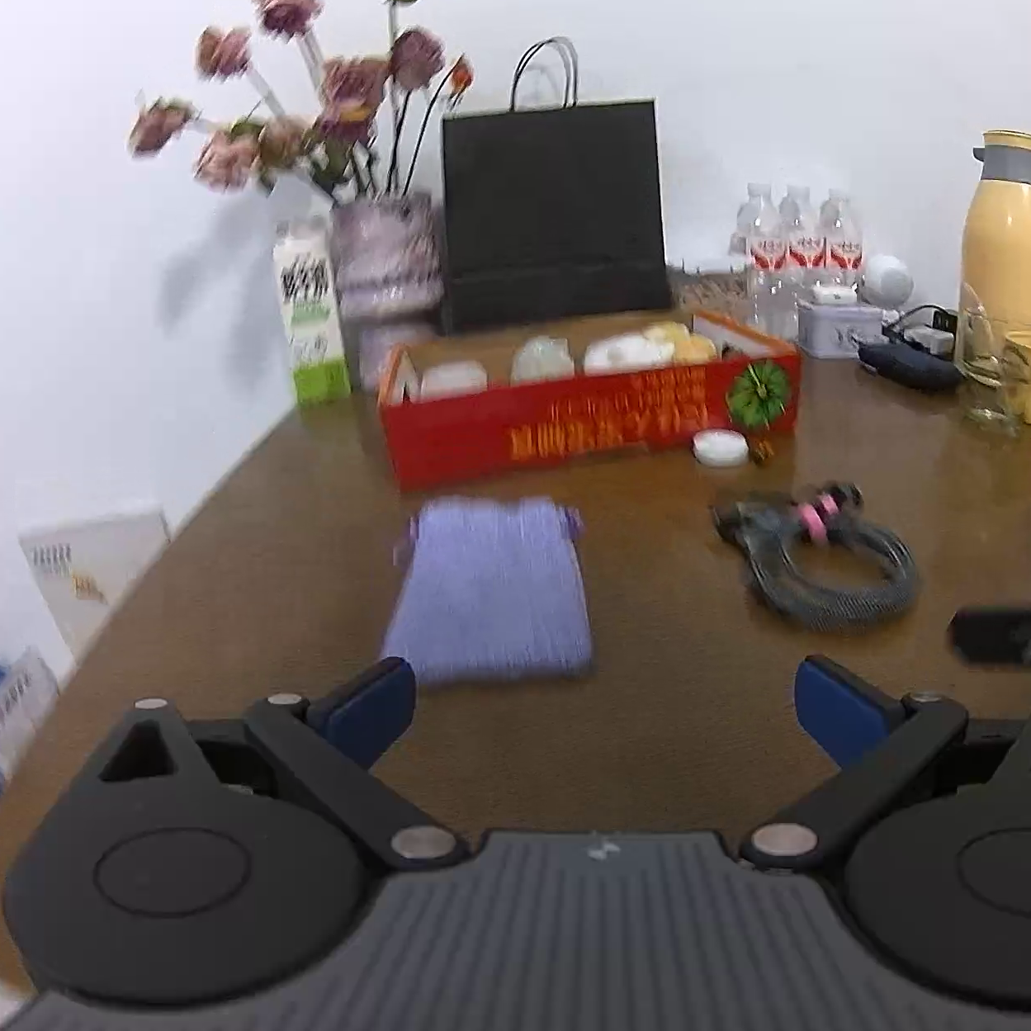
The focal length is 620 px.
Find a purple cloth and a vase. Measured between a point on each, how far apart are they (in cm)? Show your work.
Purple cloth: at (489, 604), depth ≈ 29.6 cm
Vase: at (385, 243), depth ≈ 61.4 cm
Gap across the image ≈ 39.7 cm
Depth gap = 61.4 - 29.6 = 31.8 cm
Distance = √(gap across the image² + depth gap²) = √(39.7² + 31.8²) = 50.9 cm
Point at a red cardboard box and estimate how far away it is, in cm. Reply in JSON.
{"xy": [444, 440], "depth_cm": 41.9}
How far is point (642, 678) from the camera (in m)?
0.252
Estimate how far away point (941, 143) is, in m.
0.722
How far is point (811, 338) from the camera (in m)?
0.737
